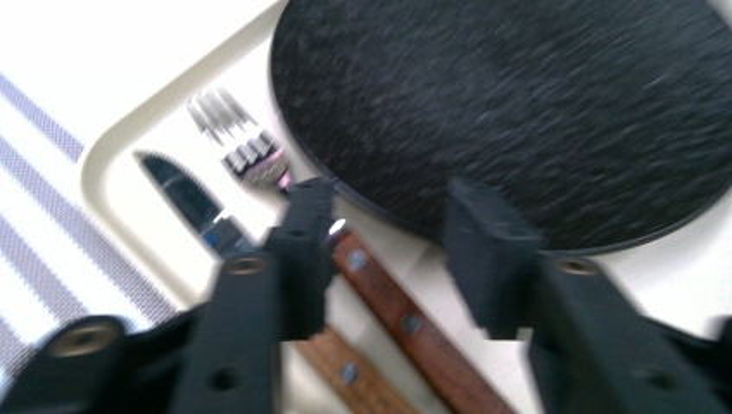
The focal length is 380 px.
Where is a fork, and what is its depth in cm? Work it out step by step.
Pixel: (252, 154)
Edges: (222, 159), (256, 125)
Size in the image = √((256 - 222)² + (159 - 125)²) = 48 px
Real size ≈ 2.3 cm
Distance = focal length × real size / size in the image = 380 × 2.3 / 48 = 18.2 cm
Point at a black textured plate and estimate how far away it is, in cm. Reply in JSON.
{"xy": [549, 99], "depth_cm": 17.3}
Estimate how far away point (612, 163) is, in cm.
15.5
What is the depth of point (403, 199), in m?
0.138
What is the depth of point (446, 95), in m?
0.172
